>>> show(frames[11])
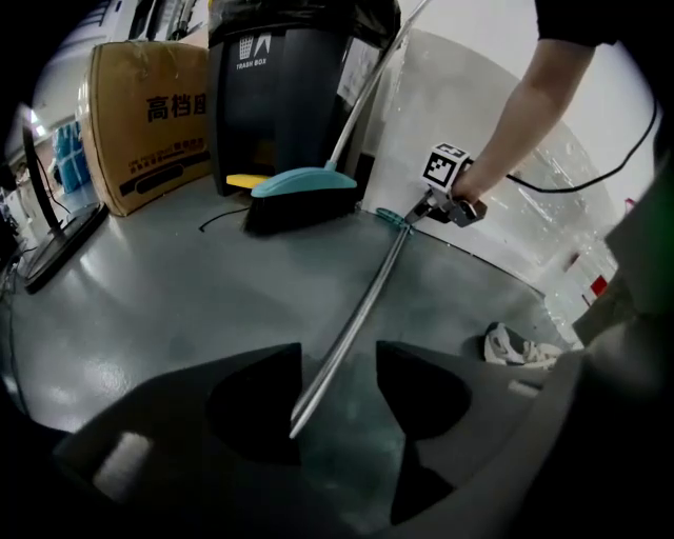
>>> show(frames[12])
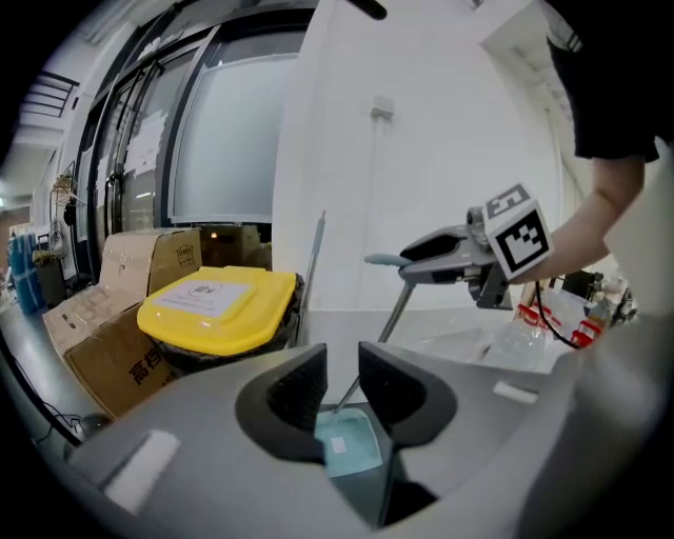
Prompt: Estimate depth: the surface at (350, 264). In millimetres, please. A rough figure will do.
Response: 623 millimeters

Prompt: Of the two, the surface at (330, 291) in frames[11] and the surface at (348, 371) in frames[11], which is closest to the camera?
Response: the surface at (348, 371) in frames[11]

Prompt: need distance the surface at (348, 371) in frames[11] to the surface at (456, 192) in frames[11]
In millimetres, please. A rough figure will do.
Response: 338 millimeters

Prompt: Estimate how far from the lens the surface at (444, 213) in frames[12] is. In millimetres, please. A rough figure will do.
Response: 614 millimeters

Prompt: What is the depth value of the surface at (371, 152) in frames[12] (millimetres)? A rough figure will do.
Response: 523 millimeters

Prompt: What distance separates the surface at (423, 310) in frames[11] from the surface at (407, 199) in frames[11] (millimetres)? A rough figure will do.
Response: 310 millimeters

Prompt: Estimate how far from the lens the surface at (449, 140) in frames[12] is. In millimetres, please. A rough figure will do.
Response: 524 millimeters

